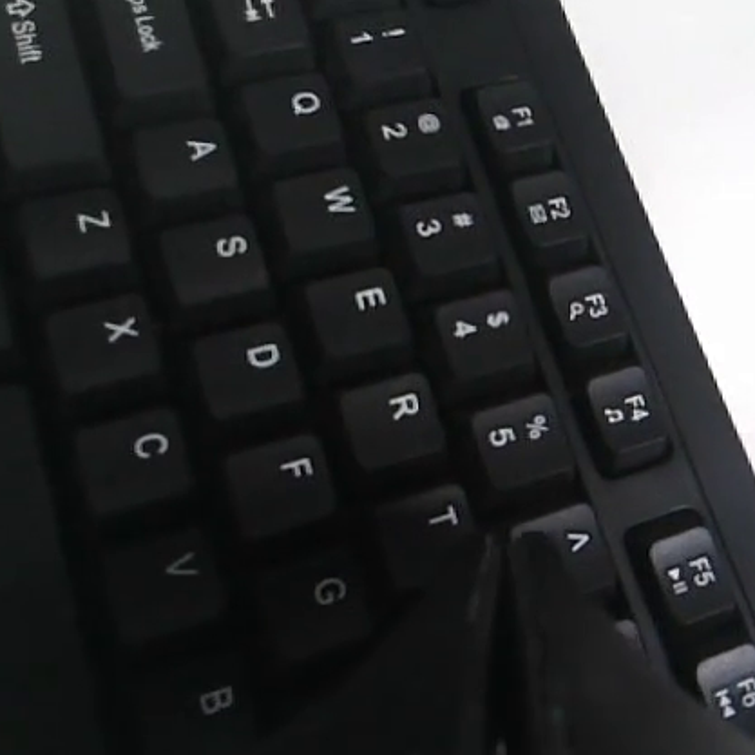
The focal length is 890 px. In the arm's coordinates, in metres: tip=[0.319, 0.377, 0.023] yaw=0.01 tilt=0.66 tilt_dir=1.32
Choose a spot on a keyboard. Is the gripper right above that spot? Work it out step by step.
Keyboard: at (297, 303)
Spot straight below the gripper: (479, 645)
Gap right in the picture ≈ -0.030 m
Gap up in the picture ≈ 0.053 m
Picture right, in the arm's axes = (cos(yaw), sin(yaw)) = (cos(0.01), sin(0.01)) = (1.000, 0.010)
Picture up, in the arm's axes = (-sin(yaw), cos(yaw)) = (-0.010, 1.000)
Move = gap right × picture right + gap up × picture up = -0.030 × (1.000, 0.010) + 0.053 × (-0.010, 1.000) = (-0.031, 0.053) m
New position = tip + move = (0.319, 0.377) + (-0.031, 0.053) = (0.288, 0.430) m
Length of the move = √((-0.031)² + 0.053²) = 0.061 m
Lined up (within 0.02 m)? 0.061 ≥ 0.02, so no
